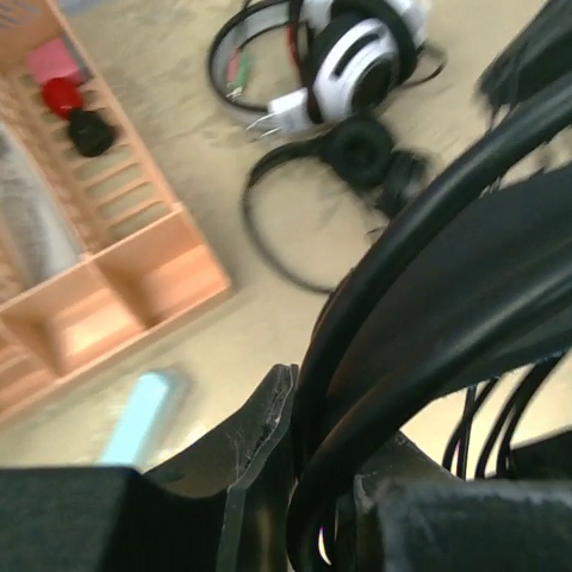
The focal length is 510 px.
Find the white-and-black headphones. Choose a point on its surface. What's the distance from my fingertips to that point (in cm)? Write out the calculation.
Where the fingertips would meet: pixel (320, 377), depth ≈ 14.8 cm
White-and-black headphones: pixel (366, 32), depth ≈ 45.3 cm
Ahead = object depth - fingertip depth = 45.3 - 14.8 = 30.5 cm
Right of the fingertips ≈ 2.5 cm
Down from the fingertips ≈ -25.4 cm
Distance = sqrt(ahead^2 + right^2 + down^2) = sqrt(30.5^2 + 2.5^2 + (-25.4)^2) = 39.8 cm
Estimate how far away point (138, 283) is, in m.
0.478
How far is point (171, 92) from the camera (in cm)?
52.7
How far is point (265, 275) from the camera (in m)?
0.496
